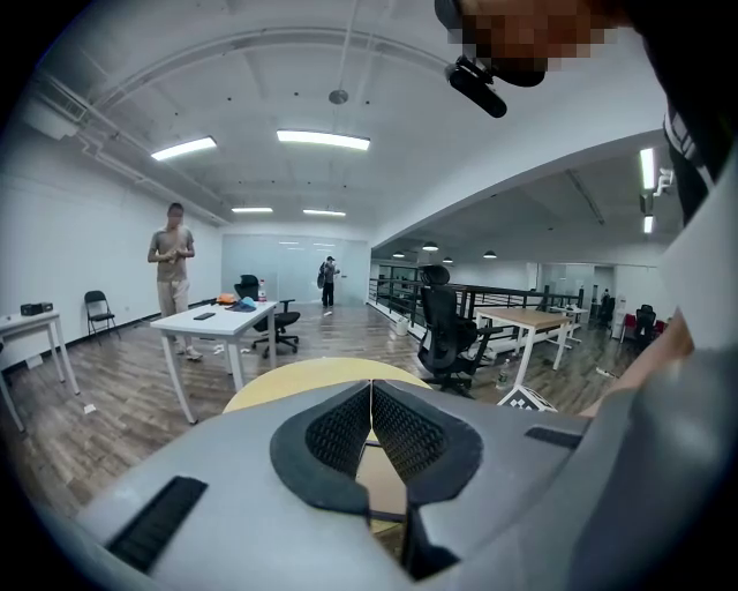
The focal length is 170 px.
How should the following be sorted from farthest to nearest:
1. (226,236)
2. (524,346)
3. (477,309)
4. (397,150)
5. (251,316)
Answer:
1. (226,236)
2. (397,150)
3. (524,346)
4. (477,309)
5. (251,316)

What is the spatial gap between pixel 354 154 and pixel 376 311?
414.0 centimetres

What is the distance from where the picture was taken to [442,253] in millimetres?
6556

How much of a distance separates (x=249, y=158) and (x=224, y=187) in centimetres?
194.7

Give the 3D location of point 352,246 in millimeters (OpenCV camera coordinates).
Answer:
(-629, -1677, 5874)

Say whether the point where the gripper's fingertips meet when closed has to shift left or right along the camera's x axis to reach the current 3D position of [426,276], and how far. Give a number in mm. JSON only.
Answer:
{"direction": "right", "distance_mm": 428}

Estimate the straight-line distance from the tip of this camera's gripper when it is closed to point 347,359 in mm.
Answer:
660

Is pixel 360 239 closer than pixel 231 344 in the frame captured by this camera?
No

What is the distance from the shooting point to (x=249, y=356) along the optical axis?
1.928 meters

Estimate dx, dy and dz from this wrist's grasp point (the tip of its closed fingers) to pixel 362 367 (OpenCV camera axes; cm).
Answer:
(-3.9, 23.6, 55.0)

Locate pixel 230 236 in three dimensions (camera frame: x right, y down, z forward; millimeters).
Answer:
(-4738, -1989, 4785)

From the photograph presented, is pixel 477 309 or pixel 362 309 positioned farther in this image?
pixel 362 309

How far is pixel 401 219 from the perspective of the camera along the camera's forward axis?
378.8cm

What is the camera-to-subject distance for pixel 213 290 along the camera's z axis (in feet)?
15.188

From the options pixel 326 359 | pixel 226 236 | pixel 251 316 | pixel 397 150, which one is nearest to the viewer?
pixel 326 359

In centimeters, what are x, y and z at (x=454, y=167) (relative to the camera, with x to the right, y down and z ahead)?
(119.8, -180.5, 201.0)

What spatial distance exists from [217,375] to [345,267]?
4.937 metres

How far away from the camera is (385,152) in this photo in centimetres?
305.7

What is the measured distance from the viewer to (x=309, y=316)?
13.591 feet

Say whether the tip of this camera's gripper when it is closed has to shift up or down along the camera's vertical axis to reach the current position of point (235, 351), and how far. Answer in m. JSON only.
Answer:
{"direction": "down", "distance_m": 0.261}

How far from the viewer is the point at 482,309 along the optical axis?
208.0cm

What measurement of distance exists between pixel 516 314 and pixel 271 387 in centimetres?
253.1

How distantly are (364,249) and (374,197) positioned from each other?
69.65 inches

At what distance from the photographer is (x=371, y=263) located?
609.1 cm

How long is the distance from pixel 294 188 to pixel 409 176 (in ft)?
11.434

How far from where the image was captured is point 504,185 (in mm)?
1410

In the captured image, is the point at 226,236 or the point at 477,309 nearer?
the point at 477,309
